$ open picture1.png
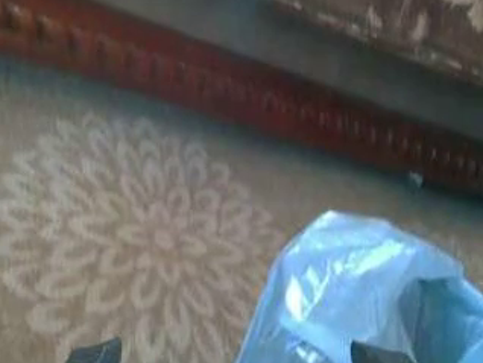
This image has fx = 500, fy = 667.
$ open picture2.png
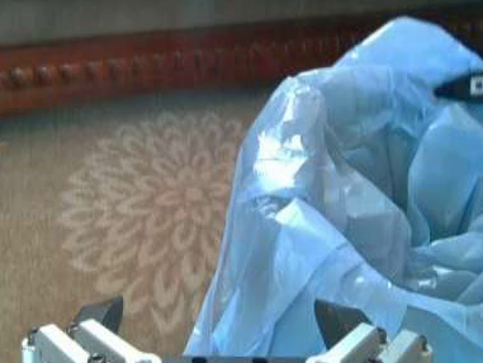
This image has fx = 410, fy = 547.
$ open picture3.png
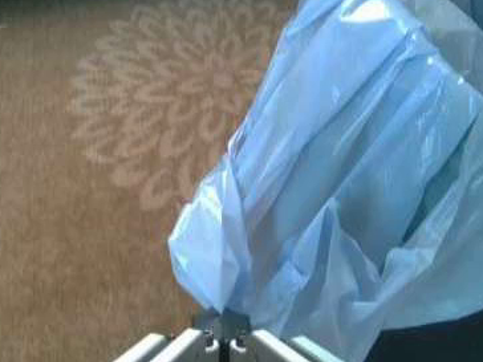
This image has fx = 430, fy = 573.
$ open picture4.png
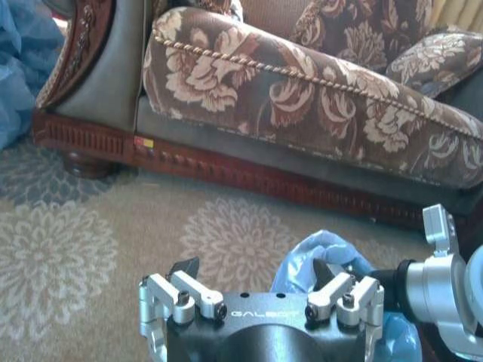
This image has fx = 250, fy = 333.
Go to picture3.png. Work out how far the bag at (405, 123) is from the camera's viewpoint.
About 0.184 meters.
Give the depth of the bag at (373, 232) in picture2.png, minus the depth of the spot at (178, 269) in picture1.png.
-0.355 meters.
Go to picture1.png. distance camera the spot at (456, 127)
About 0.997 meters.
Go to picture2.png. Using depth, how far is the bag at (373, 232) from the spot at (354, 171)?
About 0.043 meters.
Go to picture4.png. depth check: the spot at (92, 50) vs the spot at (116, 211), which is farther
The spot at (116, 211).
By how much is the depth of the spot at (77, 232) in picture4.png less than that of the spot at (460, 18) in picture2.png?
0.347 meters.
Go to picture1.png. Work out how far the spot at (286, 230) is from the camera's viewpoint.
About 0.834 meters.
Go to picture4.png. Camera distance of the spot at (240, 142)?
About 0.821 meters.
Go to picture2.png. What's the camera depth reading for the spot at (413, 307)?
About 0.239 meters.
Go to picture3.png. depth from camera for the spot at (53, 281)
About 0.418 meters.
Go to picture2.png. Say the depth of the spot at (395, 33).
About 0.380 meters.
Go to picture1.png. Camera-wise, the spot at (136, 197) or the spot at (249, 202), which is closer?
The spot at (136, 197).
